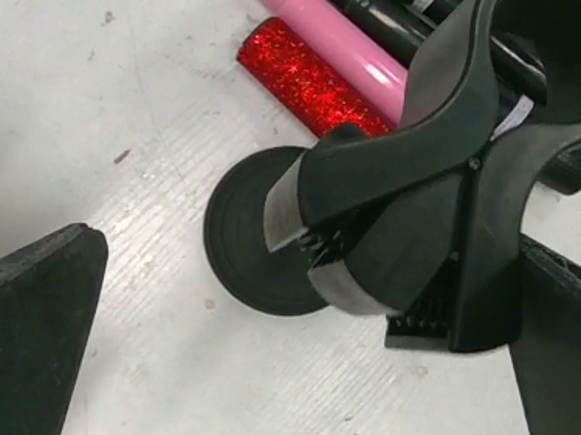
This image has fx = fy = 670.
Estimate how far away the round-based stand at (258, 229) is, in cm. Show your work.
Physical size ~ 10.1 cm
Edges: (249, 157), (270, 314)
Apparent size = sqrt((270 - 249)**2 + (314 - 157)**2) = 158 px
Distance from the camera = focal length * physical size / apparent size = 670 * 10.1 / 158 = 42.8 cm
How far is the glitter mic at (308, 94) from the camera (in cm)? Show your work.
Physical size ~ 3.7 cm
Edges: (292, 112), (332, 70)
Apparent size = sqrt((332 - 292)**2 + (112 - 70)**2) = 58 px
Distance from the camera = focal length * physical size / apparent size = 670 * 3.7 / 58 = 42.7 cm
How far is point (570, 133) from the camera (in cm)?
13.8
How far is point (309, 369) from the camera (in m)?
0.435
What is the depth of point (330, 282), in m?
0.137
